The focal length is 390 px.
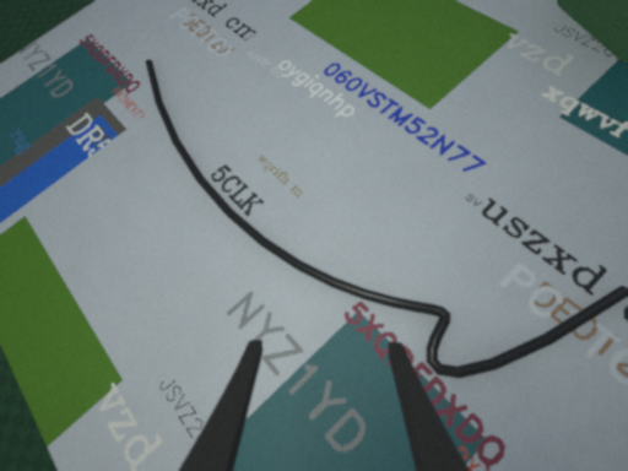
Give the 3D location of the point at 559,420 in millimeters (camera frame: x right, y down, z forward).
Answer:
(127, 95, 199)

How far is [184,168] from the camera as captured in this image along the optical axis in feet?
0.997

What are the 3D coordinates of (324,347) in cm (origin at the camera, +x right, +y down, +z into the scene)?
(0.6, 6.7, 23.2)

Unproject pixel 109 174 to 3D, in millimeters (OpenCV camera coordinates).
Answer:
(-165, -49, 313)

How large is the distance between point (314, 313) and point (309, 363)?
0.030 metres

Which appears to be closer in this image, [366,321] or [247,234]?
[366,321]

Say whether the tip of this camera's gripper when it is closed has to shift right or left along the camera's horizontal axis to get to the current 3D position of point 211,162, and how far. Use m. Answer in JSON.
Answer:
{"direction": "left", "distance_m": 0.084}

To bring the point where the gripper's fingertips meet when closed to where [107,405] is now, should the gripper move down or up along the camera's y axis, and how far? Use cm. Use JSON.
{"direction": "down", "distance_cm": 6.3}

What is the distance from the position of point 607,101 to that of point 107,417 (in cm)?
39.1

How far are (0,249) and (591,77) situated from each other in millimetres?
462

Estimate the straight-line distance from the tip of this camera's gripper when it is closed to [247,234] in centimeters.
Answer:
14.2

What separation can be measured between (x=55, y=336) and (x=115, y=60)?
26.0cm

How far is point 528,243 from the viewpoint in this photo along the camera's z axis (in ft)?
0.784

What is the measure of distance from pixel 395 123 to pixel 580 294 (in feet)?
0.542

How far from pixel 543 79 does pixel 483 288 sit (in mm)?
172

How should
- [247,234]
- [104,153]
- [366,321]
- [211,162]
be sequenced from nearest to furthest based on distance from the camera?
[366,321]
[247,234]
[211,162]
[104,153]

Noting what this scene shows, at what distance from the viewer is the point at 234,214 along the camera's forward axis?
0.894 feet

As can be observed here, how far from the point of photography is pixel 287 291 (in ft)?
0.820

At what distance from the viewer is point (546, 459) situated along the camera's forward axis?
19.4 cm

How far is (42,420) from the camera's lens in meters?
0.240

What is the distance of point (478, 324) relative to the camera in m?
0.224

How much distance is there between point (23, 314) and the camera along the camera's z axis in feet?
0.894

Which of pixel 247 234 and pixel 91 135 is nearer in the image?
pixel 247 234

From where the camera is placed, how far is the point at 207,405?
0.229 metres

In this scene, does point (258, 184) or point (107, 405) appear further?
point (258, 184)

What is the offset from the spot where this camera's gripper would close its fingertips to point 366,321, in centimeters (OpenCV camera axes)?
(2.7, 1.1, 8.9)

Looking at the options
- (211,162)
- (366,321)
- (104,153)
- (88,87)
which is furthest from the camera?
(88,87)
